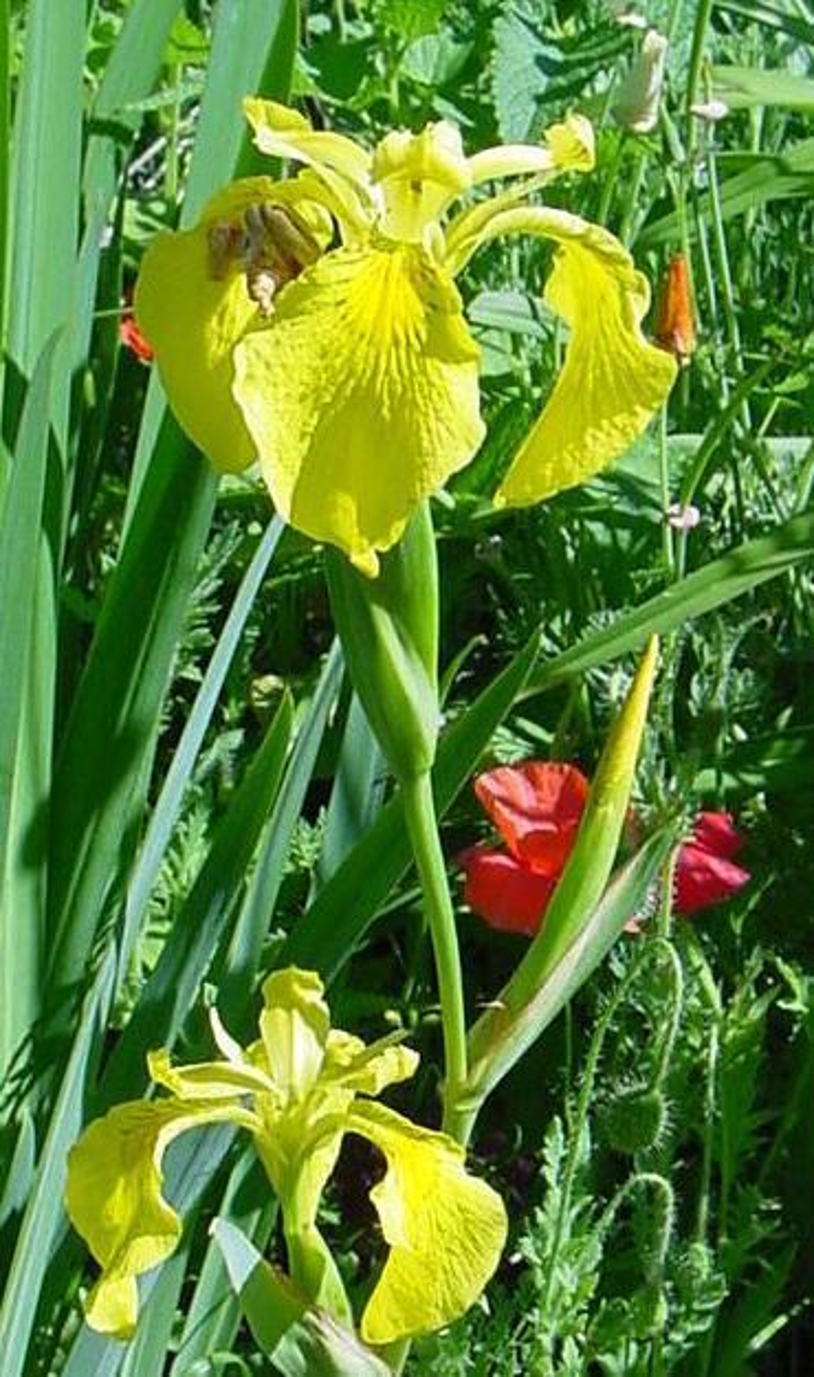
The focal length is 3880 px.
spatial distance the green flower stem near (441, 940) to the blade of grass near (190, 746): 11.7 centimetres
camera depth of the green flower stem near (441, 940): 67.7 centimetres
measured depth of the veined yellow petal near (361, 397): 59.7 centimetres
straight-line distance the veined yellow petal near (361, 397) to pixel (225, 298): 5.5 centimetres
